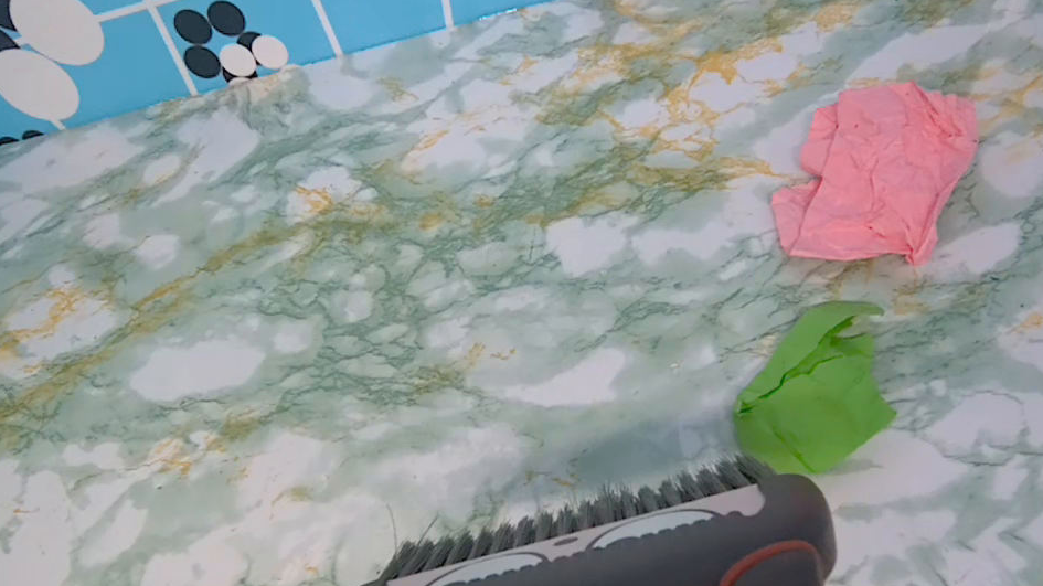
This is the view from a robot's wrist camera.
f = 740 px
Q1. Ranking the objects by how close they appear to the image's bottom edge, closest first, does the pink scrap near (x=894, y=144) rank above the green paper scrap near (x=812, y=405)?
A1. no

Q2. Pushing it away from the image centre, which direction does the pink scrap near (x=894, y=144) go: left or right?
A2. right

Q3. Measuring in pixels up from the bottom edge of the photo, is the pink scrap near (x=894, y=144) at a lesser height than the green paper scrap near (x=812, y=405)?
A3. no

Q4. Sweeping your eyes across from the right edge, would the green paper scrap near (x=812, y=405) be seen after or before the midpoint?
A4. before

